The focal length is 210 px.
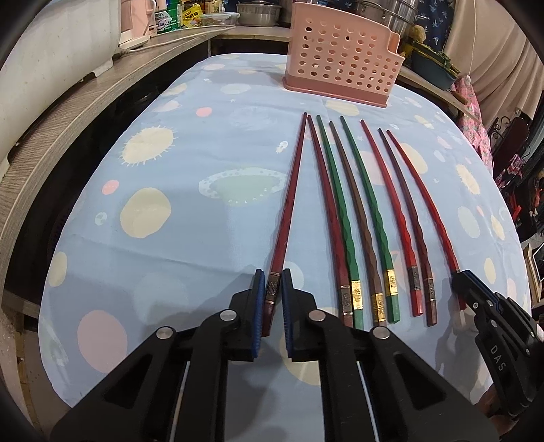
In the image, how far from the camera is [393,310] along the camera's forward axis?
0.119 meters

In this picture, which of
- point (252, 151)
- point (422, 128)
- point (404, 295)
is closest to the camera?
point (404, 295)

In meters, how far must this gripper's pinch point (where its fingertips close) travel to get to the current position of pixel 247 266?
0.017

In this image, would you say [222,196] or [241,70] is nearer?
[222,196]

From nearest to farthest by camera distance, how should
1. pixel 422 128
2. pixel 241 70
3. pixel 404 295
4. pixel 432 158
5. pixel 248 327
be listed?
pixel 248 327
pixel 404 295
pixel 432 158
pixel 422 128
pixel 241 70

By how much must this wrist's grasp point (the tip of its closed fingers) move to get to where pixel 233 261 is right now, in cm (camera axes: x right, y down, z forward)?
(-2.6, -0.8, 0.3)

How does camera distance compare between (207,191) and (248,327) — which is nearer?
(248,327)

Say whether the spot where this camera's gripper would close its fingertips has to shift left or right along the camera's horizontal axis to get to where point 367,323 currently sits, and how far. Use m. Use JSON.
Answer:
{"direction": "right", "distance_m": 0.064}

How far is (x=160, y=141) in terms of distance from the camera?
0.190m

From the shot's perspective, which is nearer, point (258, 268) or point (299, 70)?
point (258, 268)

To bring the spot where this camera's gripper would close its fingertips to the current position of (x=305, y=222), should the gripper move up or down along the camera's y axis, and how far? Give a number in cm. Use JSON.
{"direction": "up", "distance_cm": 3.3}

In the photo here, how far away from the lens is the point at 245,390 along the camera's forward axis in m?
0.091

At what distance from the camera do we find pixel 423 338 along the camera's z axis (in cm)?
11.0

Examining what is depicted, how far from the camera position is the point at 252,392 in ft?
0.298

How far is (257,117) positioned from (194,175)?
0.109m

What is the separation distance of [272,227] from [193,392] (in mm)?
120

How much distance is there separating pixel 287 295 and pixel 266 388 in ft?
0.206

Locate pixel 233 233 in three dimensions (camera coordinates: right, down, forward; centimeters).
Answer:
(-2.8, 0.9, 14.4)

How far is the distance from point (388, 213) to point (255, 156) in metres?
0.132

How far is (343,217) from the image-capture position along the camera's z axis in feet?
0.515

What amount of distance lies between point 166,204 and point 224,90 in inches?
8.10

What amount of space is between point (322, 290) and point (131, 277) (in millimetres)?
132

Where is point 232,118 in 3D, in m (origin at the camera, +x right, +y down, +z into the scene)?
(-0.046, -0.116, 0.217)

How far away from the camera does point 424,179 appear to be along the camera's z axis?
0.657 feet

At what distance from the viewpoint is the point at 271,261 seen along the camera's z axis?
0.137 meters

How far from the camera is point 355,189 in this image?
17.4 centimetres

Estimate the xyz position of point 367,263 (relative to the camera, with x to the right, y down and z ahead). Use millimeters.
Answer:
(70, 31, 140)
